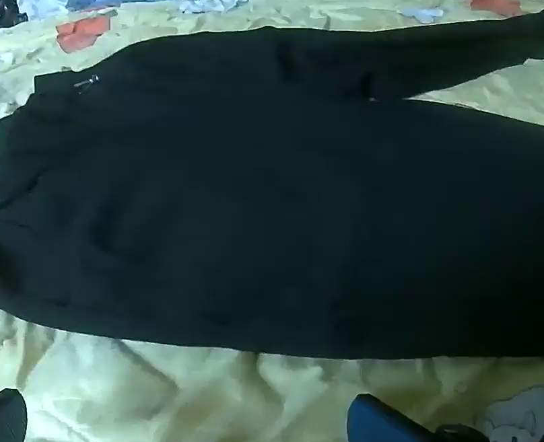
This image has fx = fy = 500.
- the surface at x=448, y=221 observed depth: 24.6 cm
- the surface at x=111, y=146 observed depth: 34.0 cm
- the surface at x=189, y=179 observed depth: 29.6 cm
- the surface at x=173, y=307 observed depth: 21.5 cm
- the surface at x=50, y=412 observed depth: 17.2 cm
- the surface at x=77, y=77 observed depth: 47.0 cm
- the surface at x=111, y=146 to the surface at x=173, y=307 straight line: 16.9 cm
